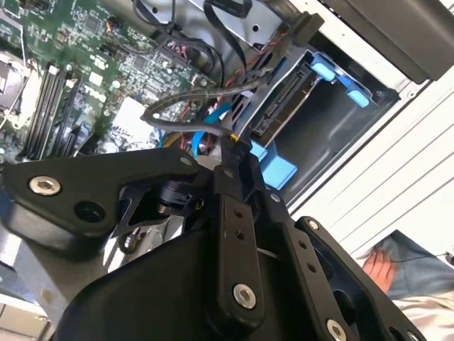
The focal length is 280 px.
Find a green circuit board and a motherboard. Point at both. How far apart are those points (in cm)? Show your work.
Green circuit board: pixel (68, 35), depth ~ 30.2 cm
Motherboard: pixel (93, 87), depth ~ 33.3 cm
Gap across the image ~ 5.0 cm
Depth gap = 33.3 - 30.2 = 3.1 cm
Straight-line distance = sqrt(gap across the image**2 + depth gap**2) = sqrt(5.0**2 + 3.1**2) = 5.9 cm
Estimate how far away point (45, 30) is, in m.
0.301
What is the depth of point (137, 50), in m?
0.309
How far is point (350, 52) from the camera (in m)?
0.165
